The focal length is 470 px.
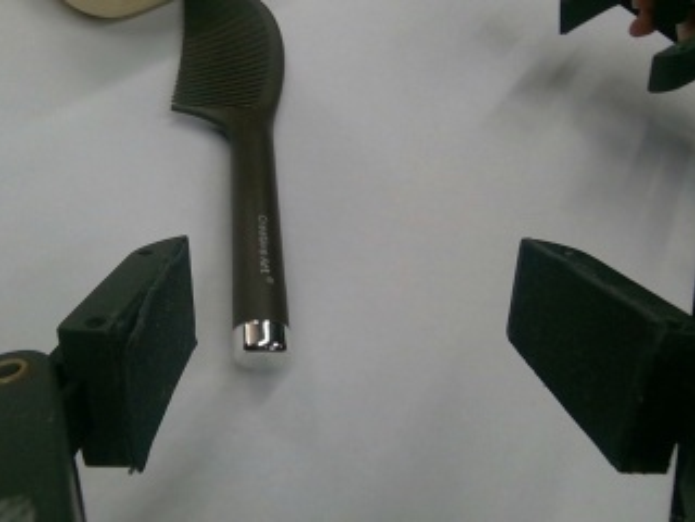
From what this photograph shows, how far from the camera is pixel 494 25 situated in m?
0.36

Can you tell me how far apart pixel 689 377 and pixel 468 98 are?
25.9 cm

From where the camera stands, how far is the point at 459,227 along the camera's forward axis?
0.795 ft

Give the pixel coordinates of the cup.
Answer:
(105,7)

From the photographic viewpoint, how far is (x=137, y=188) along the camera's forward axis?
0.593ft

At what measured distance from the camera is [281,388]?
0.17m

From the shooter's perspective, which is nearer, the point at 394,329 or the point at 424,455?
the point at 424,455

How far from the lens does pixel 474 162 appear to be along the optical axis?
10.80 inches

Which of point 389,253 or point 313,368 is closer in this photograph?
point 313,368

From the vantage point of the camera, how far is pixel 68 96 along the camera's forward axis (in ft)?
0.62

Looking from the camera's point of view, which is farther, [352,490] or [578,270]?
[352,490]

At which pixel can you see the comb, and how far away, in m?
(253,207), 0.178 m

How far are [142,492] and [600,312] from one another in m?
0.13

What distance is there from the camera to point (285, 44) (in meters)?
0.26

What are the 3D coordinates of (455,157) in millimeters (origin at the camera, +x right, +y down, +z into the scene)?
(59, -57, 269)

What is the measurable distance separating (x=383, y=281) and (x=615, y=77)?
317 mm

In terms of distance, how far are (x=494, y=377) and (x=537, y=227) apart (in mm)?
100

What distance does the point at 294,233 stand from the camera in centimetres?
20.0

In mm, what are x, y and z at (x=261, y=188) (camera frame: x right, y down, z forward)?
(-34, -29, 186)
